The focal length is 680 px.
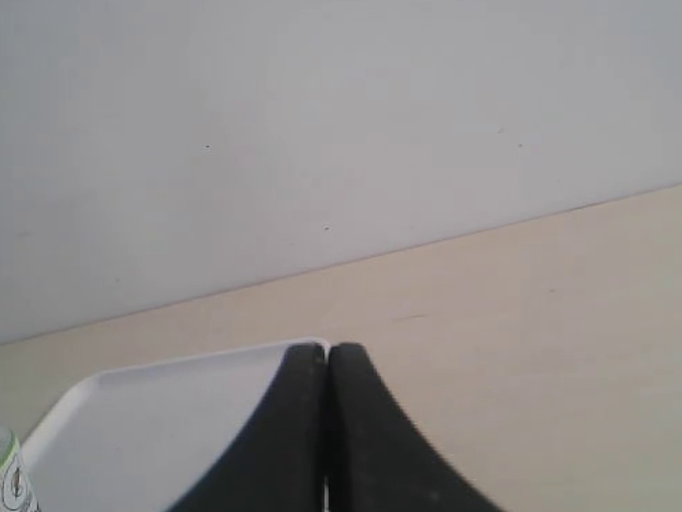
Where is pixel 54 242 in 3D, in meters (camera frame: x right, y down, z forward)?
(-0.303, -0.014, 0.711)

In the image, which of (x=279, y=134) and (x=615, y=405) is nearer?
(x=615, y=405)

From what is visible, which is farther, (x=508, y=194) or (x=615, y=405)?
(x=508, y=194)

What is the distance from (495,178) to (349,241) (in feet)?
0.518

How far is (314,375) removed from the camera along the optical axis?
0.104 metres

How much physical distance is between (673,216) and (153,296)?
20.39 inches

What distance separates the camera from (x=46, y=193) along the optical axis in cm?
68.2

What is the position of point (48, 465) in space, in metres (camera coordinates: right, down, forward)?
(-0.231, 0.165, 0.546)

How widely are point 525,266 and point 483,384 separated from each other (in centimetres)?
15.5

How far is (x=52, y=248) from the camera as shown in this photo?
71.4cm

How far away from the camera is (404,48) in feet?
1.958

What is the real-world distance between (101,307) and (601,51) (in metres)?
0.569

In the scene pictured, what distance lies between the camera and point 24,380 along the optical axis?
68.8 cm

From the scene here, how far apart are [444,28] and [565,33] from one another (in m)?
0.104

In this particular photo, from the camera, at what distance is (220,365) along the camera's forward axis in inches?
23.57

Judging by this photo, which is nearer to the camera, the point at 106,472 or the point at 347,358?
the point at 347,358

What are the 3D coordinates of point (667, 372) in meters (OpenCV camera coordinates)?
(0.204, 0.072, 0.441)

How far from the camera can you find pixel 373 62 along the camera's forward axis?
1.981 feet

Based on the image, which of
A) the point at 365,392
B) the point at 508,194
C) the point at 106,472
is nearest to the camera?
the point at 365,392

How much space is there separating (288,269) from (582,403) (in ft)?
1.165

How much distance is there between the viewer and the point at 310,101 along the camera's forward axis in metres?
0.624

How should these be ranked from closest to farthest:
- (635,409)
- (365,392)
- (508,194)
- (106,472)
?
(365,392) → (635,409) → (106,472) → (508,194)

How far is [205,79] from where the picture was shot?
2.023 feet
